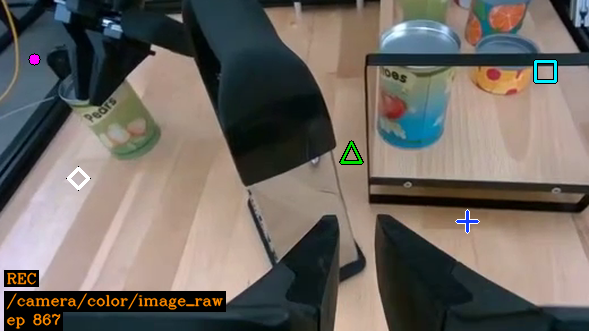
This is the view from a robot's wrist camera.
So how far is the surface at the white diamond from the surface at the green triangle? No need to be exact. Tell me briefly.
Best guess: 33 centimeters.
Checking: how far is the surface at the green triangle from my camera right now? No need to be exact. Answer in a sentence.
Its depth is about 42 centimeters.
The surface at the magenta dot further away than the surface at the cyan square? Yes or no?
Yes
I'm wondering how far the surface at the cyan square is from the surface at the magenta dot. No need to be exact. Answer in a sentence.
I'd say 268 centimeters.
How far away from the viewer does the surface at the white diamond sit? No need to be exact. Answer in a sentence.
The depth is 46 centimeters.
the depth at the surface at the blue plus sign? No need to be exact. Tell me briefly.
Somewhere near 34 centimeters.
